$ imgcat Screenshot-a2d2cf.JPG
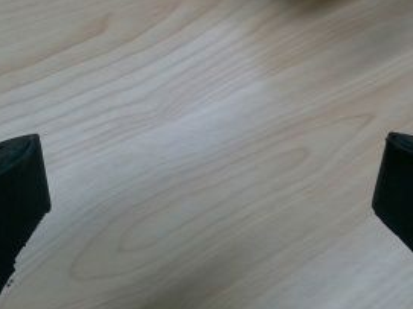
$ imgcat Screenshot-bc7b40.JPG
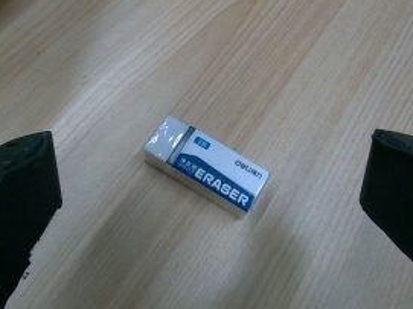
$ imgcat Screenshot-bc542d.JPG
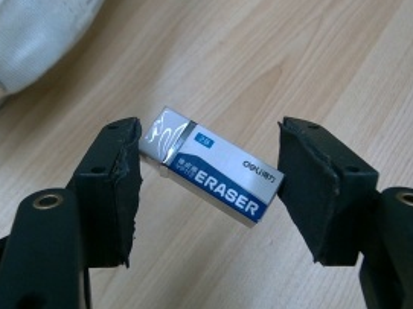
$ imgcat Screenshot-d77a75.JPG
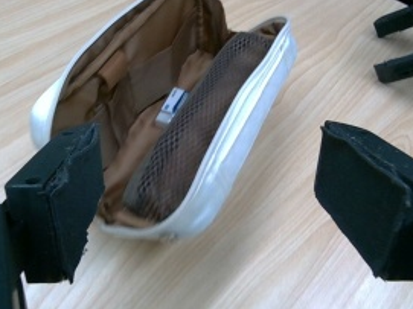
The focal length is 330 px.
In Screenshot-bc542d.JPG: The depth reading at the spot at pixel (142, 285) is 14.4 cm.
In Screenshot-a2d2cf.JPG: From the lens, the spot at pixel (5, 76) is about 16.3 cm away.
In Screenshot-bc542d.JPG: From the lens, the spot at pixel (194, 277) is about 14.7 cm away.
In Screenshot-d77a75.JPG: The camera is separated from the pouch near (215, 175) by 18.5 cm.
